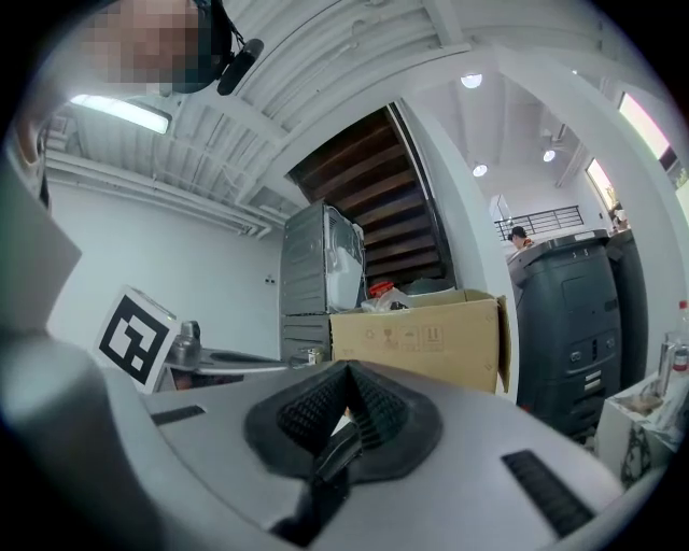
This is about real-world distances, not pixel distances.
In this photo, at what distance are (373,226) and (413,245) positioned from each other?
0.60 meters

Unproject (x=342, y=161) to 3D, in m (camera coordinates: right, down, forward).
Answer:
(-0.042, -1.248, 1.541)

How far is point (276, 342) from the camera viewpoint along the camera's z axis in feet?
8.52

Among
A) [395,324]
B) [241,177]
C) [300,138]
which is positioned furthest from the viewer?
[241,177]

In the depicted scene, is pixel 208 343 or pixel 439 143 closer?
pixel 439 143

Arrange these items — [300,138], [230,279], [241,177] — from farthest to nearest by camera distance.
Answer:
[230,279] → [241,177] → [300,138]

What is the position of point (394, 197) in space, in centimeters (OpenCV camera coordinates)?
(55.2, -92.7, 173.2)

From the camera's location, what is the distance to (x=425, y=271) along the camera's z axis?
227.9 centimetres

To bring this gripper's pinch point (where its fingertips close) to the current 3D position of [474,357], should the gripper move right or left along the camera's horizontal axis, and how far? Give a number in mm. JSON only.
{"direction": "right", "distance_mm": 319}

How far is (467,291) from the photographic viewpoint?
2.506ft

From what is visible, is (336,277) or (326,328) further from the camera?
(336,277)

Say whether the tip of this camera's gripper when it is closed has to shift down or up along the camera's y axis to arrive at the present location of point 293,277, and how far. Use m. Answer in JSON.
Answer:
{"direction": "up", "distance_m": 0.056}

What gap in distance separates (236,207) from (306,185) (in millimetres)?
1214

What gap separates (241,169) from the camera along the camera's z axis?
1.62 meters

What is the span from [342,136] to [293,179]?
75.2cm

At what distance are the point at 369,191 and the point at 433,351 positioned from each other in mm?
1795

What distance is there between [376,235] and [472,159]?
5.19 metres

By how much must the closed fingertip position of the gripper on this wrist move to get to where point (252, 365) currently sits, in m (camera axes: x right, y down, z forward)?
(-0.093, 0.040, 0.040)

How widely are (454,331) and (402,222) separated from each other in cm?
185.5

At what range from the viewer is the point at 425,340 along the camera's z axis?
38.0cm

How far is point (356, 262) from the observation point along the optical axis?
4.233ft

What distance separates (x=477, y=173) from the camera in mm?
4266

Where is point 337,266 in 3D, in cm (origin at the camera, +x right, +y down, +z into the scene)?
(-6.5, -7.8, 112.7)

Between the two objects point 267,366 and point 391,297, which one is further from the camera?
point 391,297

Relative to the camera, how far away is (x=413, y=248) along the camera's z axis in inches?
80.83

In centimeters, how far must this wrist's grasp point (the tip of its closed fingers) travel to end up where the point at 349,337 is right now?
44.6

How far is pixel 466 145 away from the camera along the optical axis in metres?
3.39
